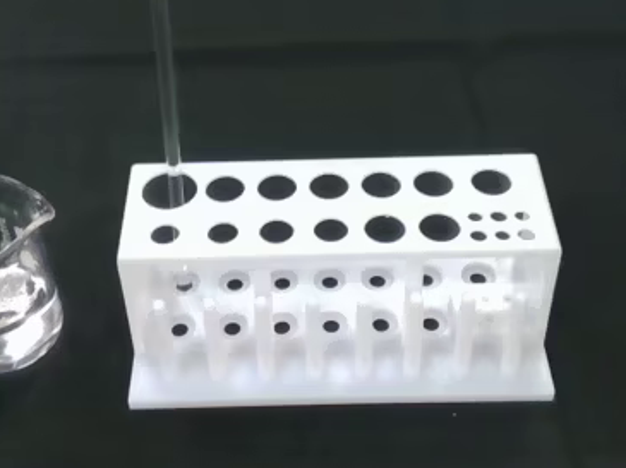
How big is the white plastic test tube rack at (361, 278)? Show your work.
Real size ≈ 22.5 cm
Edge pixels: (122, 285), (555, 277)
Apparent size = √((555 - 122)² + (285 - 277)²) = 433 px
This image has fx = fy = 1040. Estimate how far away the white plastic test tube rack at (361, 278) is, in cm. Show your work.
Distance = focal length · real size / apparent size = 1040 · 22.5 / 433 = 54.0 cm
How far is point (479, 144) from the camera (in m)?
0.72
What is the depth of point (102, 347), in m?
0.60
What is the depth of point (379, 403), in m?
0.57
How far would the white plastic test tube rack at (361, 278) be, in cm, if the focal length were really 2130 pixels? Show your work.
Distance = focal length · real size / apparent size = 2130 · 22.5 / 433 = 110.7 cm
